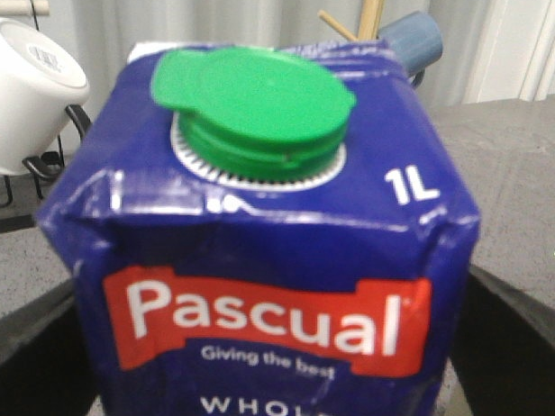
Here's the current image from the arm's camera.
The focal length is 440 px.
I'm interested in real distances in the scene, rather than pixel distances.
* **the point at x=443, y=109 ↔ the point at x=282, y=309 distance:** 32 inches
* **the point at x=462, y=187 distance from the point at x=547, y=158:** 26 inches
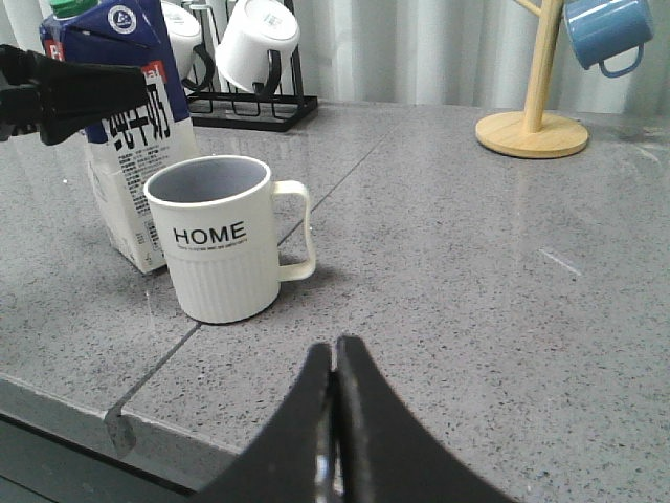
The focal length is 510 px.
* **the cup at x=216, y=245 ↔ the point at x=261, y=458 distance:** 10 inches
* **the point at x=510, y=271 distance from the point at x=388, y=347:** 5 inches
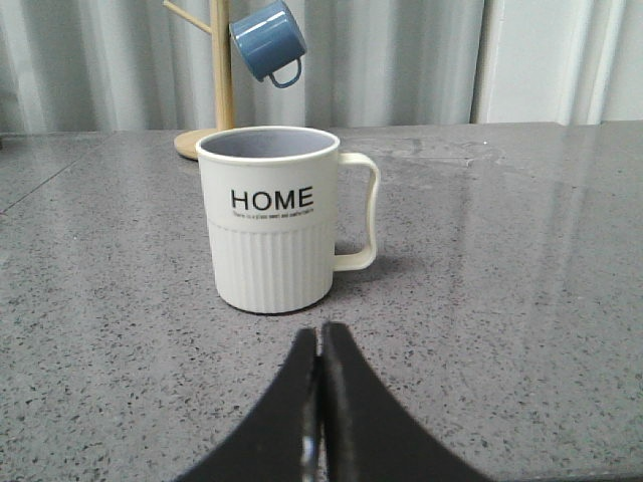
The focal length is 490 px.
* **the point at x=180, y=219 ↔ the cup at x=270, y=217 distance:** 7 inches
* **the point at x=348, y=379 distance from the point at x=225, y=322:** 8 inches
